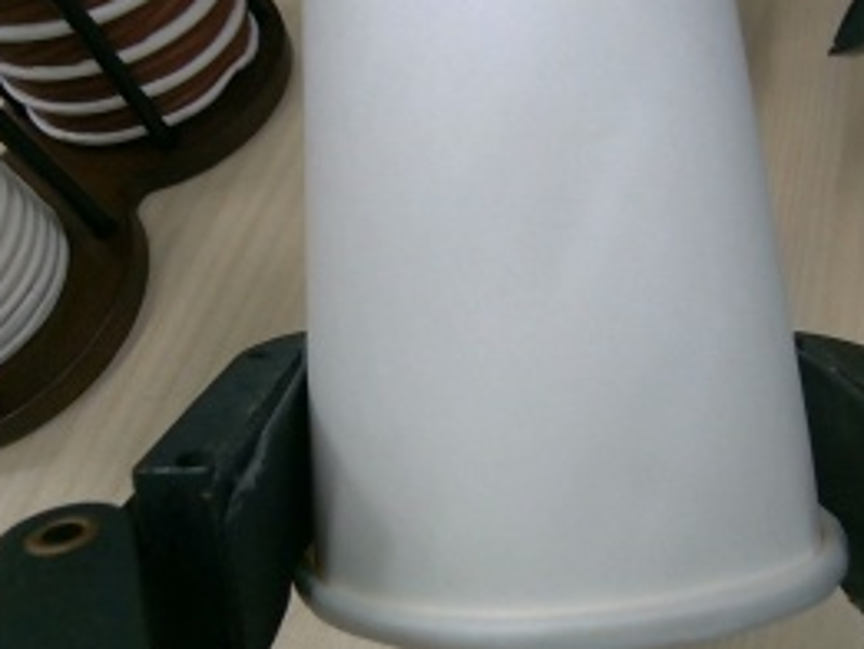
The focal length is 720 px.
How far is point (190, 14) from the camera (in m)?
0.223
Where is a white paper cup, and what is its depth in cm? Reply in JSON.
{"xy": [567, 501], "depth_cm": 6.7}
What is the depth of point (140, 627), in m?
0.053
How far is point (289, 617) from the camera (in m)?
0.177
